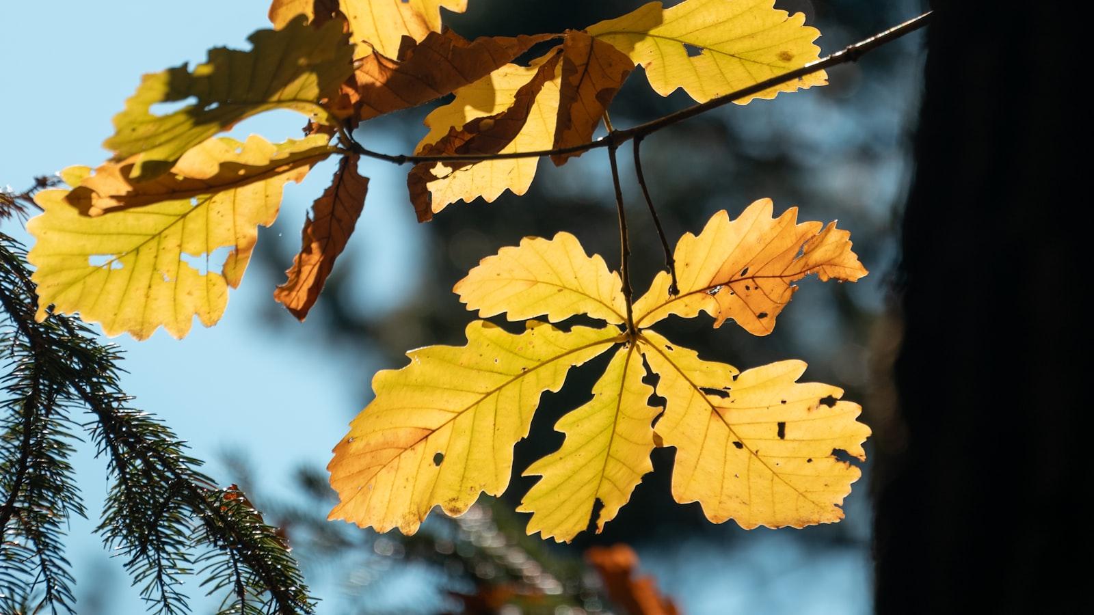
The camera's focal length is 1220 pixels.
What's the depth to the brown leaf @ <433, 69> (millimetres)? I'd say 475 mm.
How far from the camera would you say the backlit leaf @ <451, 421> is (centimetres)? The backlit leaf @ <451, 421> sits about 54.6 cm away.
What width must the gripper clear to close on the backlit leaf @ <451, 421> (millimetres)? Maybe 74 mm.
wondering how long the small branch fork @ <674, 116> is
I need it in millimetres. I'd guess 230 mm.
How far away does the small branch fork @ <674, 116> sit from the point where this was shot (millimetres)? About 464 mm.
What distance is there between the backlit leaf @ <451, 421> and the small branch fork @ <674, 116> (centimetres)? I get 17.4 cm.
